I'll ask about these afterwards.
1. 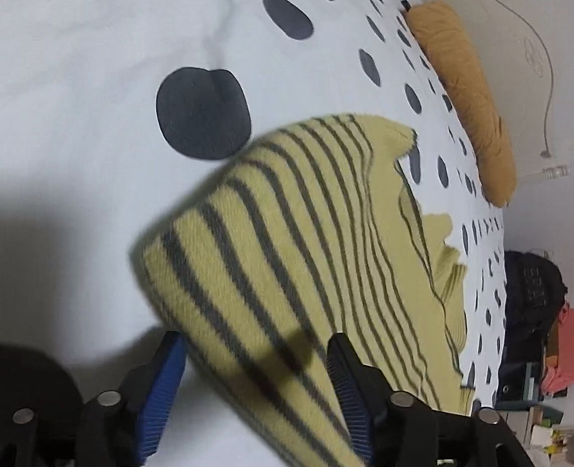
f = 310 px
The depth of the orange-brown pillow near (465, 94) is 926 millimeters.
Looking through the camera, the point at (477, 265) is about 641 millimeters away.
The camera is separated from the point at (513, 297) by 1440 millimeters.
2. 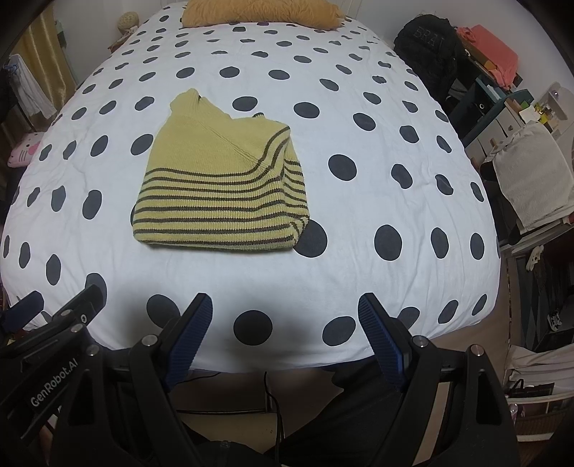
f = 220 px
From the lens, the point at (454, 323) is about 398 millimeters away.
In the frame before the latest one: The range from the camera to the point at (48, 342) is 80 millimeters.
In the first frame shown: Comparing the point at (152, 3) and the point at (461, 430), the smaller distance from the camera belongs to the point at (461, 430).
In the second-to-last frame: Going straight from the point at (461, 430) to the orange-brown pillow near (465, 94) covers 1201 millimeters.
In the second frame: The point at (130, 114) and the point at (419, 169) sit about 750 millimeters from each other.
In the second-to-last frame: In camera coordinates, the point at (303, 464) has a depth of 149 millimeters.
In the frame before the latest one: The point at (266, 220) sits 142 millimeters from the camera.
